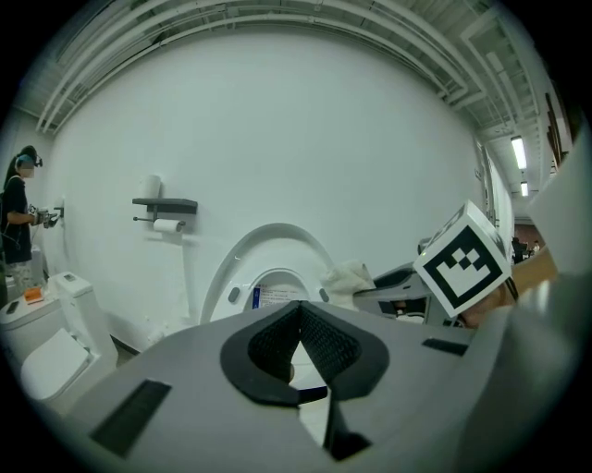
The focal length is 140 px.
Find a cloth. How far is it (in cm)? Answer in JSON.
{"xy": [348, 278], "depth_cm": 19.2}
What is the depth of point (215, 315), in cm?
28.3
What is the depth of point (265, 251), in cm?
39.1
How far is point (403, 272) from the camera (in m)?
0.177
